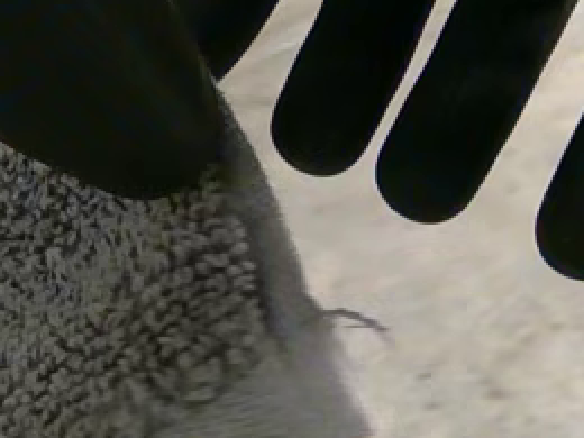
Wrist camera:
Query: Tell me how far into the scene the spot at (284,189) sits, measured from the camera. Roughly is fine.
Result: ~62 cm
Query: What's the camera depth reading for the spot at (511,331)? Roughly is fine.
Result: ~62 cm
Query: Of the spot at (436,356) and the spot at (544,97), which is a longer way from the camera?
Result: the spot at (544,97)
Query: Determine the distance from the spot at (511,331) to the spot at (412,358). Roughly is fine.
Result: ~8 cm
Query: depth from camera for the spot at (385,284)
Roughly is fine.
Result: ~61 cm
